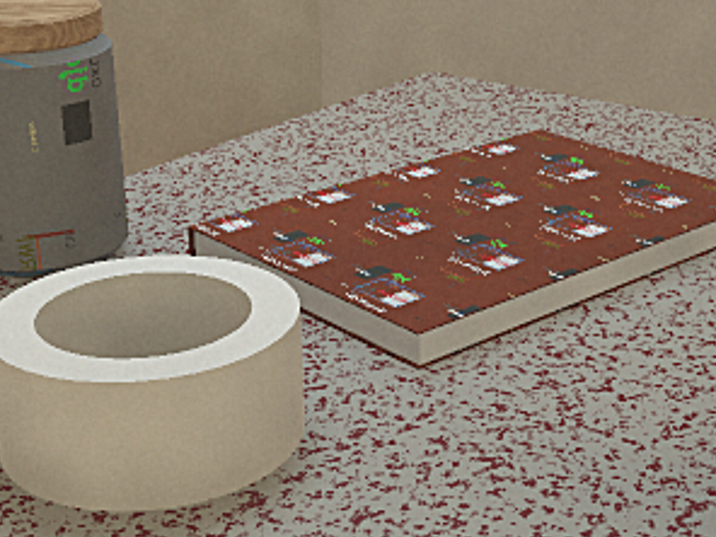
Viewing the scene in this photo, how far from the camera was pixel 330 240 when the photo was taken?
65.1 centimetres

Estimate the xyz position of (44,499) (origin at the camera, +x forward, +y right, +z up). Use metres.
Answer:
(0.477, -0.105, -0.078)

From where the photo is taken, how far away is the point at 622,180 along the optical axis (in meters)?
0.724

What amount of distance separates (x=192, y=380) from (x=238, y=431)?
28mm

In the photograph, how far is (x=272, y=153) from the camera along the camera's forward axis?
32.83 inches

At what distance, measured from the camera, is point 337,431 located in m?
0.514

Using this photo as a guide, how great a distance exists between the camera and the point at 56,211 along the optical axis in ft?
2.119

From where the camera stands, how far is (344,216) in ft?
2.234

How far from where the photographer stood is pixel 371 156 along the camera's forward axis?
2.710ft

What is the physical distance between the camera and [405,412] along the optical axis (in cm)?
52.7

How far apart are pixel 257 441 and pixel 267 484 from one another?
0.016 m

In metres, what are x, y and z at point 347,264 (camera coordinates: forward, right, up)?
(0.622, -0.005, 0.002)

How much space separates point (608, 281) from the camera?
62.7 centimetres

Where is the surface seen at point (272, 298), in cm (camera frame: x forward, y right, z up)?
(50.9, -3.1, -1.1)

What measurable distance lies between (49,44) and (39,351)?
19.9 cm
